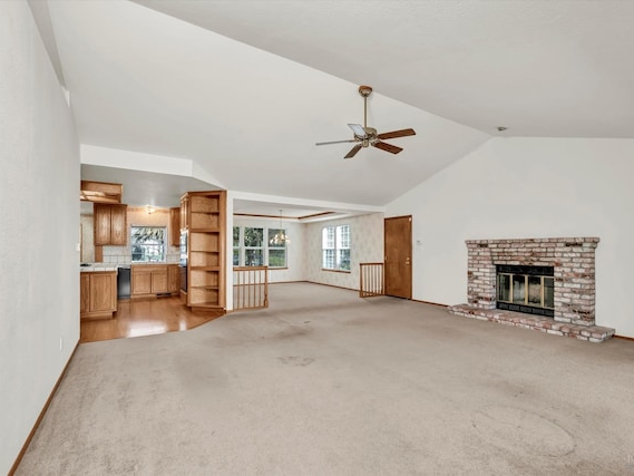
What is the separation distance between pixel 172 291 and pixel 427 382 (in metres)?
7.03

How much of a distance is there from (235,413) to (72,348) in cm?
253

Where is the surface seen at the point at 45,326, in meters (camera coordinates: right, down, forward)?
(-2.13, 0.69, 2.52)

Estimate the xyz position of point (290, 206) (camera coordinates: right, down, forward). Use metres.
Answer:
(-0.63, -0.73, 7.64)

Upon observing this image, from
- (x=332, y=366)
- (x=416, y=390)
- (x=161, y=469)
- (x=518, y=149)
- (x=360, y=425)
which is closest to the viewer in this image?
(x=161, y=469)

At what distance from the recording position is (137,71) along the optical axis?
10.8ft

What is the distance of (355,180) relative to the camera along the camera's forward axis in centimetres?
693

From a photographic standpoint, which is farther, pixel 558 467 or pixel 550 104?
pixel 550 104

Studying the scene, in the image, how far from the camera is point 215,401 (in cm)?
272

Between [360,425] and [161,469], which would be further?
[360,425]

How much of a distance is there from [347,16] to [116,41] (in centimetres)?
210

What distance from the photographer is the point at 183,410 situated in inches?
101

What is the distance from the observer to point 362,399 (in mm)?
2791

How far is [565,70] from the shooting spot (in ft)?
9.30

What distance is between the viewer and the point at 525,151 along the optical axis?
586cm

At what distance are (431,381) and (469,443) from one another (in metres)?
0.99

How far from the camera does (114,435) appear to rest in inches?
87.9

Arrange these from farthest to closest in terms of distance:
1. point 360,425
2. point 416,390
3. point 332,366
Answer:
point 332,366 > point 416,390 > point 360,425

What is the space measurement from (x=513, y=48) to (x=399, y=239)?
19.5ft

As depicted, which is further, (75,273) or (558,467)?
(75,273)

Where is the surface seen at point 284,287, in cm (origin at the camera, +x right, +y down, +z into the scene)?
(-105, 158, 1053)

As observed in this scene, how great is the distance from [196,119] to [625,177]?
6.05 metres

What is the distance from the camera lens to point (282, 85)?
389cm
